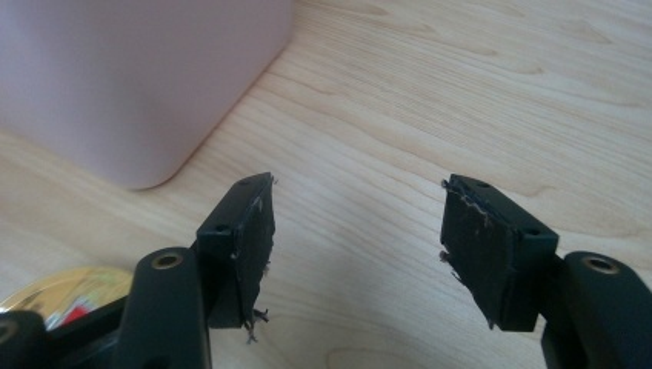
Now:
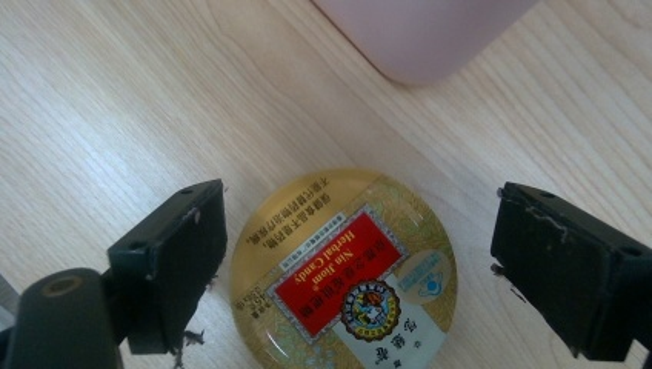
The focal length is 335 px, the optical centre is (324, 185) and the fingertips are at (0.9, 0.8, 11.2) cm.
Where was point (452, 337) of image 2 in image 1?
out of view
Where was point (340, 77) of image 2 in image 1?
[88, 202]
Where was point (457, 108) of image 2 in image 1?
[197, 192]
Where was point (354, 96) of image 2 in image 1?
[103, 212]
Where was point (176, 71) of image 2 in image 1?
out of view
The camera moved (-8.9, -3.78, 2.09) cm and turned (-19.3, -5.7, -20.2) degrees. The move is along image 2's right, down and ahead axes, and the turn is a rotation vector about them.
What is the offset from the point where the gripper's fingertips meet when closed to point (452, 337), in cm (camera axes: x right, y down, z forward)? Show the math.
Same point in image 1: out of view, so can't triangulate
Depth: about 12.6 cm
Right of the camera = (x - centre x) * depth / focal length = (452 - 324) * 12.6 / 335 = 4.8 cm
Down from the camera = (y - centre y) * depth / focal length = (337 - 185) * 12.6 / 335 = 5.7 cm
From the fingertips = (right, down, depth) - fingertips = (4.8, 5.7, 12.6) - (0.9, 0.8, 11.2) = (3.9, 4.9, 1.4) cm
Between the fingers? no
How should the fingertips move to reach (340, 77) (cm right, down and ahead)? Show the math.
Same point in image 1: (88, 202)
Lens distortion: small
With the camera's turn undone = (88, 202) rotated by (19.3, 5.7, 20.2) degrees = (146, 11)
Disparity in x = 146 - 340 = -194 px
Pixels from centre = 146 - 324 = -178 px
Depth = (focal length * move right - pixels from centre * move ahead) / disparity = (335 * (-8.9) - (-178) * 2.09) / (-194) = (-2981.5 - (-372.02)) / (-194) = -2609.48 / (-194) = 13.5 cm
Right of the camera = (x - centre x) * depth / focal length = (340 - 324) * 13.5 / 335 = 0.6 cm
Down from the camera = (y - centre y) * depth / focal length = (77 - 185) * 13.5 / 335 = -4.4 cm
From the fingertips = (right, down, depth) - fingertips = (0.6, -4.4, 13.5) - (0.9, 0.8, 11.2) = (-0.3, -5.2, 2.3) cm
Between the fingers? no
